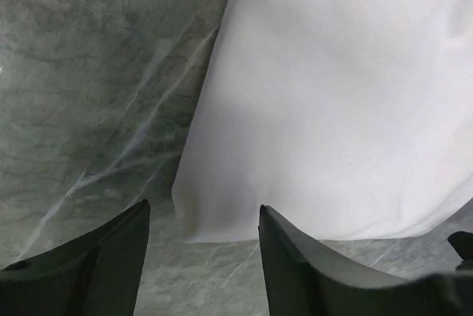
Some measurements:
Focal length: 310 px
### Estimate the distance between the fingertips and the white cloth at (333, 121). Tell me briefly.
Looks like 8.4 centimetres.

